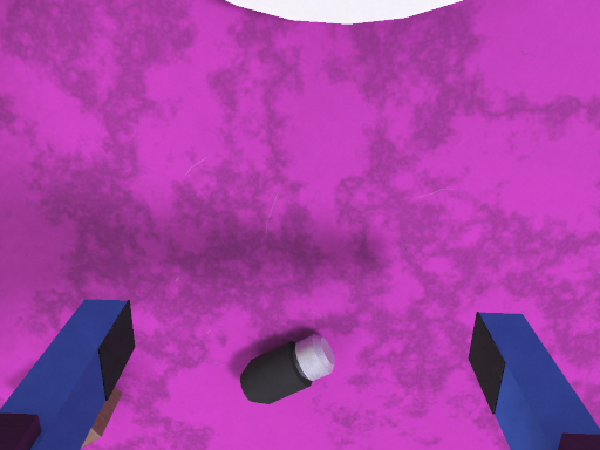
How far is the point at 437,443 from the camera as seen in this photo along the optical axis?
0.868 feet

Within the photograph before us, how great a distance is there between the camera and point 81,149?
0.681ft

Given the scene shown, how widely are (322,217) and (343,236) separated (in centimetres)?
1.2

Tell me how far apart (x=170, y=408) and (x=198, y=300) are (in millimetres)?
65

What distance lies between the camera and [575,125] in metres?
0.20

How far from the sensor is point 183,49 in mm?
191

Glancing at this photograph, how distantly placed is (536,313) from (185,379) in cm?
16.3

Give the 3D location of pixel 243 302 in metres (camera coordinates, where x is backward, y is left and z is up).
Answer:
(-0.234, 0.025, -0.035)

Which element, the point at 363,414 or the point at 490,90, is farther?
the point at 363,414

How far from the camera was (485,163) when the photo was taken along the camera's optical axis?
0.20m

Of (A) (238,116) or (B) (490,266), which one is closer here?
(A) (238,116)

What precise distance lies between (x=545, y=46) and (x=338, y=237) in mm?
104

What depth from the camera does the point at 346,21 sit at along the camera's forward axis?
170mm

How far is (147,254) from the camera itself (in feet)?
0.74

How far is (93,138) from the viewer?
20.6cm

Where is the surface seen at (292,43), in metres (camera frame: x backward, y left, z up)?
(-0.189, 0.003, 0.065)

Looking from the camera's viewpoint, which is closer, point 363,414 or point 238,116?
point 238,116
